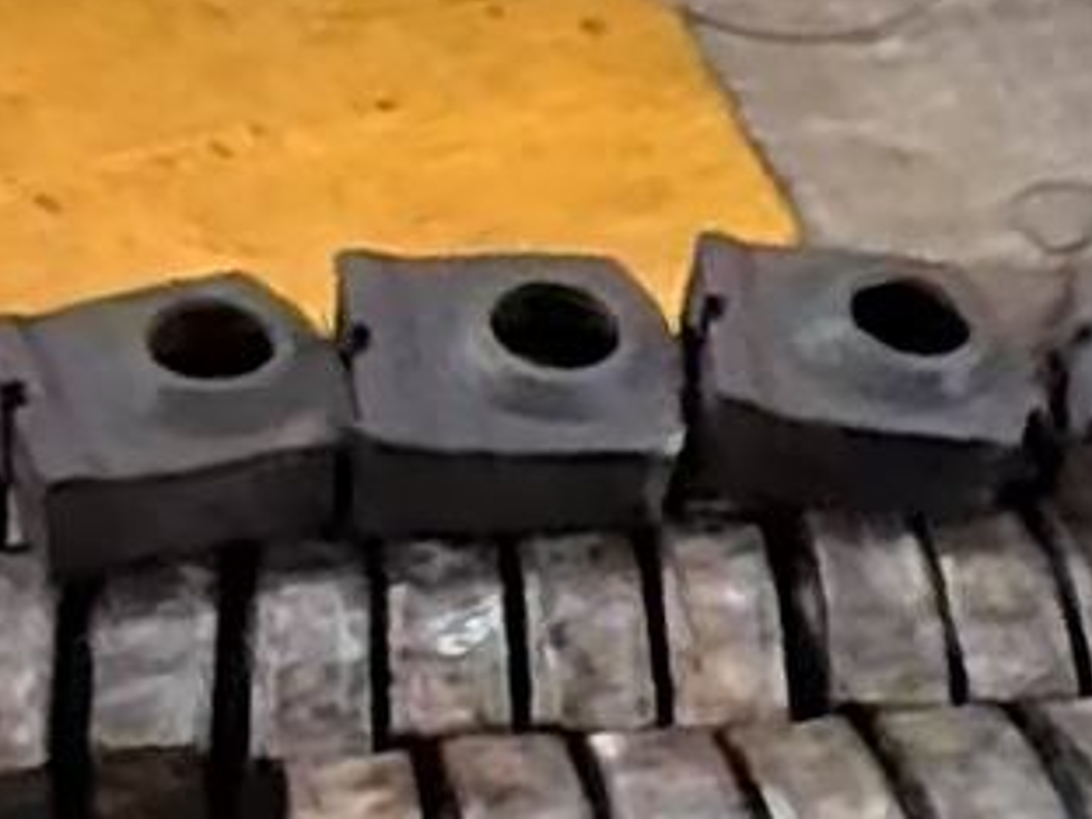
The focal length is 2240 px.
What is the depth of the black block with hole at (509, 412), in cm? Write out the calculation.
Edge pixels: (346, 379), (683, 379)
Actual size ≈ 19.2 cm
Apparent size = 683 − 346 = 337 px
Depth = focal length × actual size ÷ apparent size = 2240 × 19.2 ÷ 337 = 127.6 cm
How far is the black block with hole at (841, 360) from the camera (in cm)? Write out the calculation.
Edge pixels: (692, 390), (1042, 390)
Actual size ≈ 20.2 cm
Apparent size = 1042 − 692 = 350 px
Depth = focal length × actual size ÷ apparent size = 2240 × 20.2 ÷ 350 = 129.3 cm
